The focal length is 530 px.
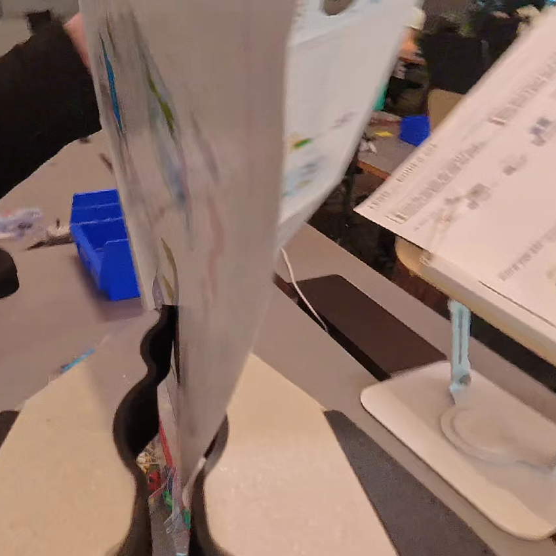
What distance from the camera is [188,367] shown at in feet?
0.330

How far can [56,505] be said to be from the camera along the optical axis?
66 mm

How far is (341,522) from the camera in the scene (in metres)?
0.073

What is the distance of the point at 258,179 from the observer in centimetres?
7.5

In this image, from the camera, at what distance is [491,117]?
0.654 m

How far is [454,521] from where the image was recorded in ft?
0.251

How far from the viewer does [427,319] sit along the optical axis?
817mm

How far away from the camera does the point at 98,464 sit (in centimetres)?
7.5
